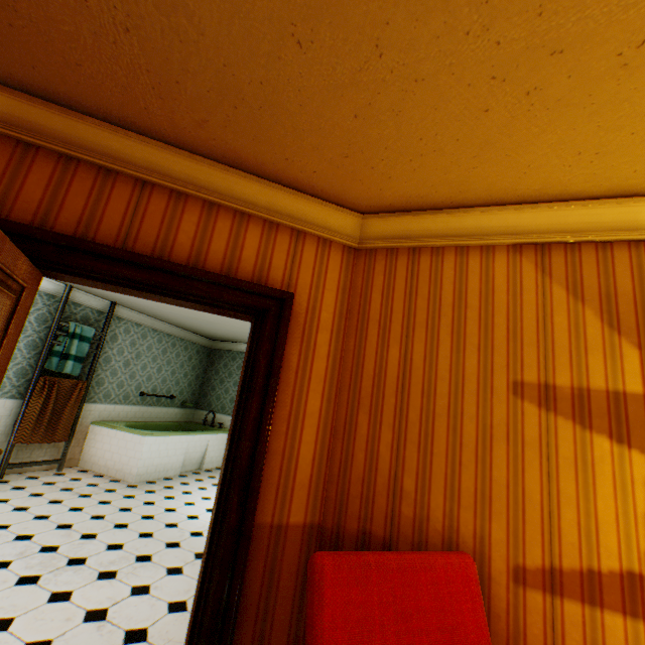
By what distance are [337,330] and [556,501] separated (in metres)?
1.56

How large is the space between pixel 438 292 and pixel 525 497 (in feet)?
4.17

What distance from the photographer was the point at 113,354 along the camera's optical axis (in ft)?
22.2

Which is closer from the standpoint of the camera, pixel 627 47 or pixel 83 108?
pixel 627 47

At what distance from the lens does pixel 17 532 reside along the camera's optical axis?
3.46 m

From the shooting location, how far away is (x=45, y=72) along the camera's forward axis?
5.44 feet

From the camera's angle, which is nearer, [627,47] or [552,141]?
[627,47]

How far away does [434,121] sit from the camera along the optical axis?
161 centimetres

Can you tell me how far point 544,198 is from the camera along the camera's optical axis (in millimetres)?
2004

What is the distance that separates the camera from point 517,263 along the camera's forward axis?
2.09m

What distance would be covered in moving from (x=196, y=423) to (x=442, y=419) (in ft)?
27.4

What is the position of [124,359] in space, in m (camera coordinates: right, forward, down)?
(-4.30, 7.01, 0.80)

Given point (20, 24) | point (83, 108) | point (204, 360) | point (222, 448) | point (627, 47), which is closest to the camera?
point (627, 47)

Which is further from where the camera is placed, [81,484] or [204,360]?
[204,360]

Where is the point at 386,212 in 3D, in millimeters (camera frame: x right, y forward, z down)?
(471, 2375, -813)

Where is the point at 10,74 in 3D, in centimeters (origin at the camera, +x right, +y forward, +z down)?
(-164, 170, -131)

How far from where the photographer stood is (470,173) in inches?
74.9

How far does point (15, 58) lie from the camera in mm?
1610

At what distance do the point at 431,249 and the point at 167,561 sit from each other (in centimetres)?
397

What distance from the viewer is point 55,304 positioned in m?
5.71

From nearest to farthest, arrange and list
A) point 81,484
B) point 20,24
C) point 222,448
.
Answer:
point 20,24 < point 81,484 < point 222,448

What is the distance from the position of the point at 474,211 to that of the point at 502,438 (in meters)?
1.44

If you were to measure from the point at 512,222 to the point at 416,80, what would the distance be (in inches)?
45.2
